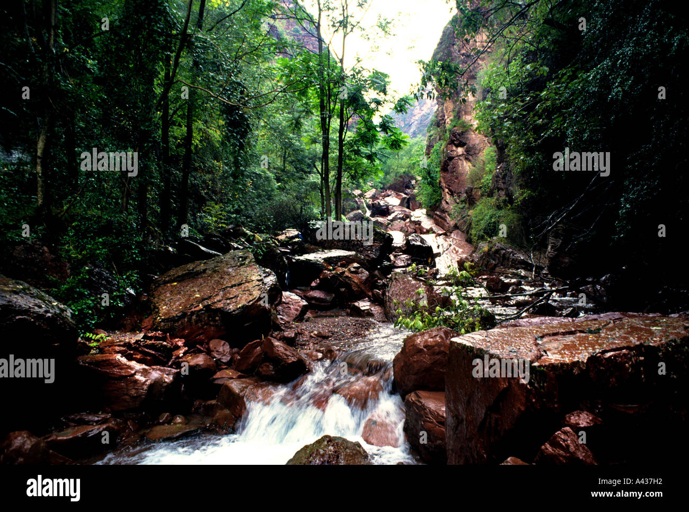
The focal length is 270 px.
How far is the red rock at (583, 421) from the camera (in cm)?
171.2
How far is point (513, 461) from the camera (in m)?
1.711
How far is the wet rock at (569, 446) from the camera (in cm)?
159.4
